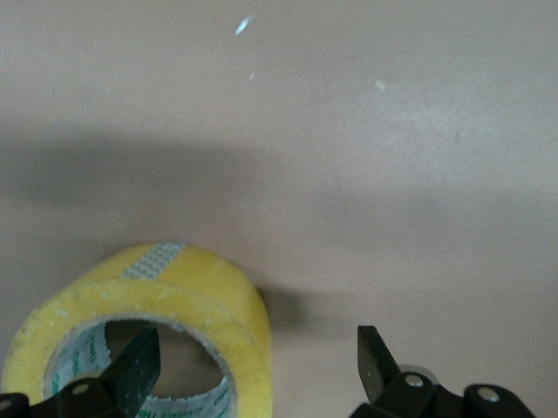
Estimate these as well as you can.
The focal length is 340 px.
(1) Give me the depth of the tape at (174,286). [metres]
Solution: around 0.125 m
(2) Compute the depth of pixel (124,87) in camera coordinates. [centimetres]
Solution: around 15.3 cm
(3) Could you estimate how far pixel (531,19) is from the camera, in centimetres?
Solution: around 15.2 cm
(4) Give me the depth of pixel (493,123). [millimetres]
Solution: around 161 mm
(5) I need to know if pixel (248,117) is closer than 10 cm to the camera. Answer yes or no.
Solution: no
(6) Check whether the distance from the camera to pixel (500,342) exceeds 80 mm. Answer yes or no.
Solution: yes
